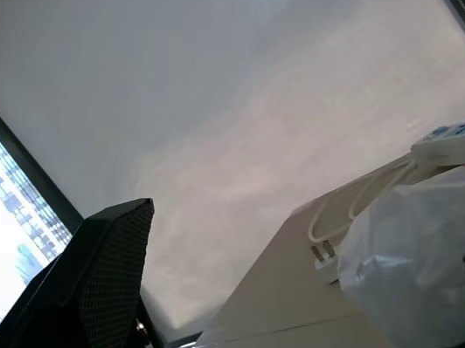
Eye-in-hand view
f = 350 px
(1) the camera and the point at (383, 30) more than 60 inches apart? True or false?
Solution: false
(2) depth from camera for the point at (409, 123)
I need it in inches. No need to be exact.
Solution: approximately 29 inches
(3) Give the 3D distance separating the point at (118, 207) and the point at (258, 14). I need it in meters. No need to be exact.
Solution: approximately 0.76 meters
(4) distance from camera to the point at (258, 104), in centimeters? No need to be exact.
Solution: approximately 82 centimeters
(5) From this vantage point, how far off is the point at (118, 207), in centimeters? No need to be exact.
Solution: approximately 9 centimeters
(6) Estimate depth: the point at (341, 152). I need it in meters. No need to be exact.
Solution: approximately 0.80 meters
